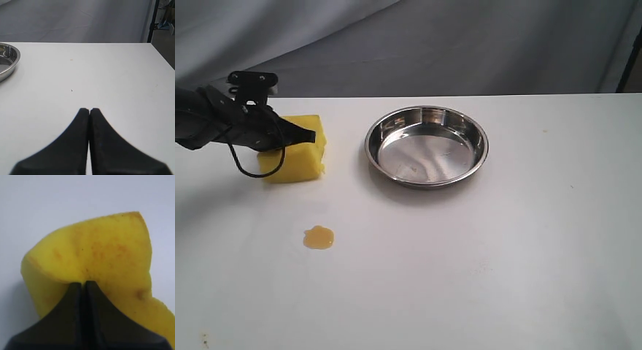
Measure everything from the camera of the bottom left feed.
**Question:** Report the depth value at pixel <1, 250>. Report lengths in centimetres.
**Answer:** Approximately 18.6 cm.

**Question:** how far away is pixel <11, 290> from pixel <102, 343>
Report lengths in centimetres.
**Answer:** That's roughly 14.1 cm.

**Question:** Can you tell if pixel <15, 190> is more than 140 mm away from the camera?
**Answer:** yes

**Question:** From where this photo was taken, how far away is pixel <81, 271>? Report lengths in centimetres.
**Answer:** Around 12.4 cm.

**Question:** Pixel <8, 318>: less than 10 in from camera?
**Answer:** yes

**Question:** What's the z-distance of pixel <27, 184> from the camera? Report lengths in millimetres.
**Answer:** It's 220 mm away.

